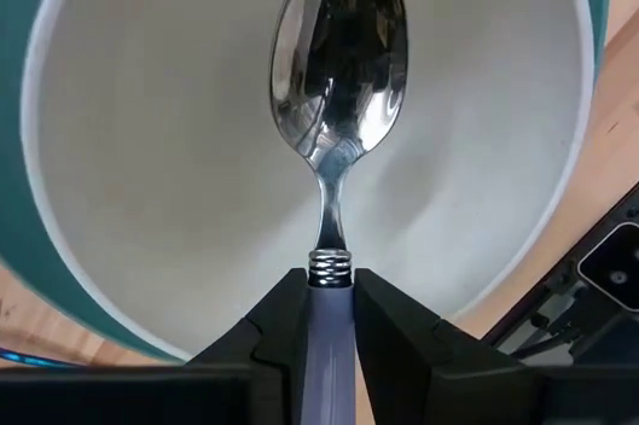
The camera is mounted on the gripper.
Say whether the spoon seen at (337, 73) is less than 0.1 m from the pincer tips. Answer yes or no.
yes
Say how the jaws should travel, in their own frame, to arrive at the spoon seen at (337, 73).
0.001 m to the left, 0.057 m up, 0.007 m forward
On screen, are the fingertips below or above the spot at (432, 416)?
above
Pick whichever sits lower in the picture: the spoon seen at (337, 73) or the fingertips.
the fingertips
